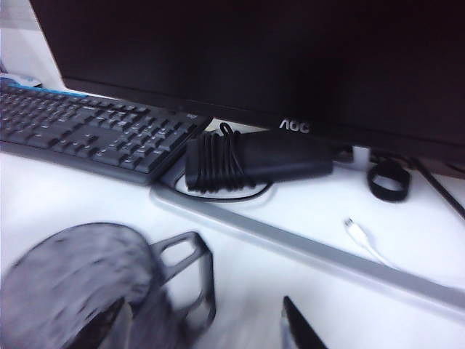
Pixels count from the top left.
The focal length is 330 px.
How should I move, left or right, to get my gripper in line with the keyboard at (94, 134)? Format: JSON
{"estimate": "left"}
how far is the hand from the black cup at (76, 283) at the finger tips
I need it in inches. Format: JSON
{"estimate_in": 3.5}
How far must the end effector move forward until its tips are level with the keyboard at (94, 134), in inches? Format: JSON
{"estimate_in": 11.9}
